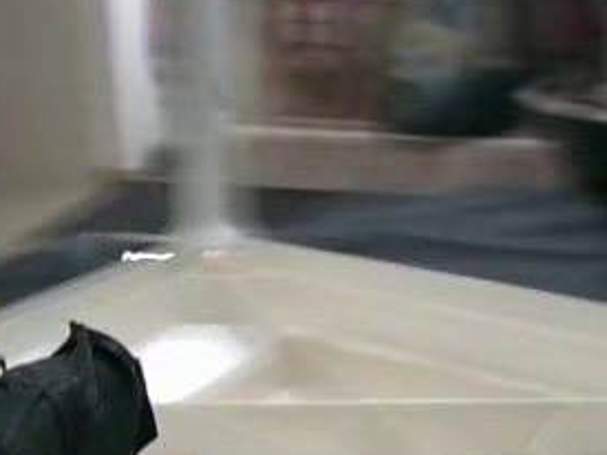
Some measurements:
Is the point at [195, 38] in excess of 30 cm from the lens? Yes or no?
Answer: Yes
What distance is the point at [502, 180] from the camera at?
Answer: 101.6 cm
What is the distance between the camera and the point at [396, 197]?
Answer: 82.9 cm
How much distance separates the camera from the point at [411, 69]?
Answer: 103.0 cm
